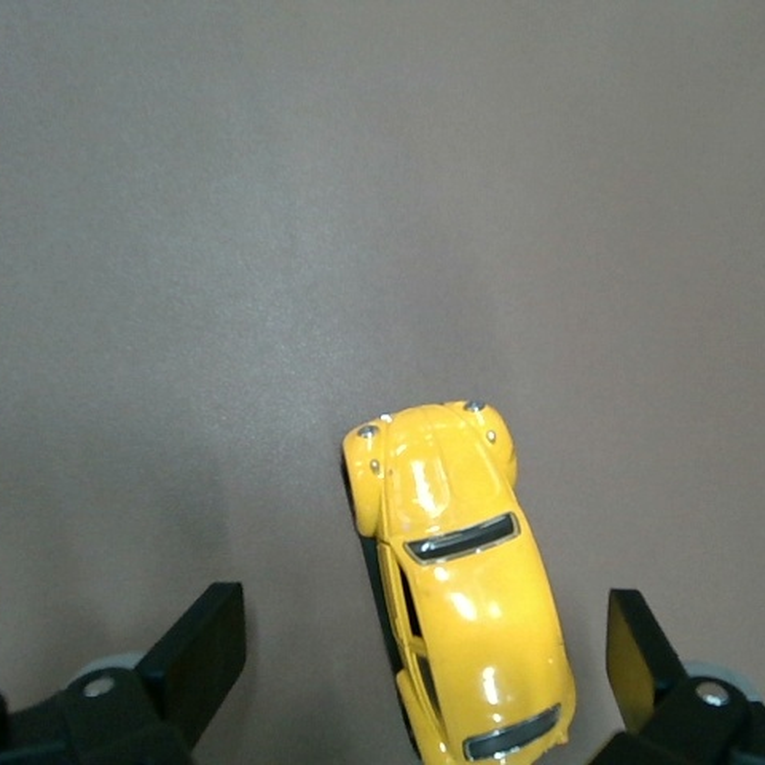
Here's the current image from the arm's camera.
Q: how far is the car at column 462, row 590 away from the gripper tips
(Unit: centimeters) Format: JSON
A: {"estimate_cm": 2.5}
